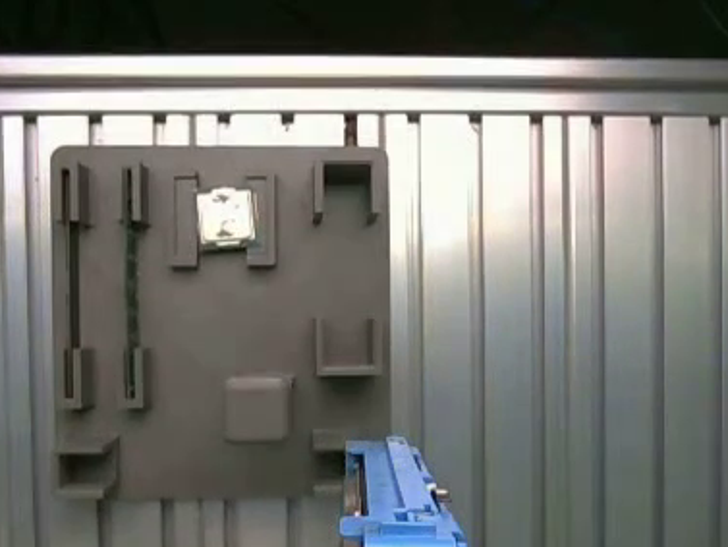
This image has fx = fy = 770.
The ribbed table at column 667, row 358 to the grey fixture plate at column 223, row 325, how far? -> roughly 28.5 centimeters
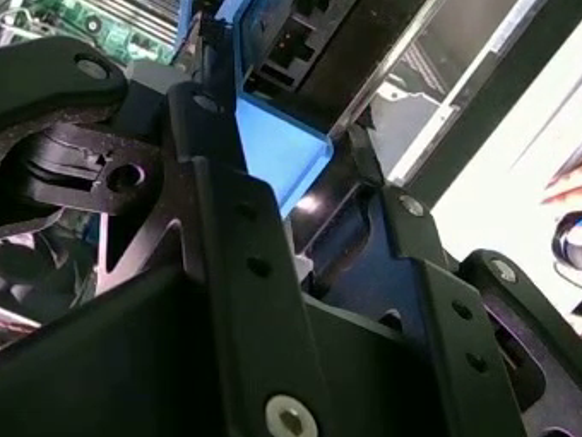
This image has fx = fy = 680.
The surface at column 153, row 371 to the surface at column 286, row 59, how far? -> roughly 8.4 centimeters
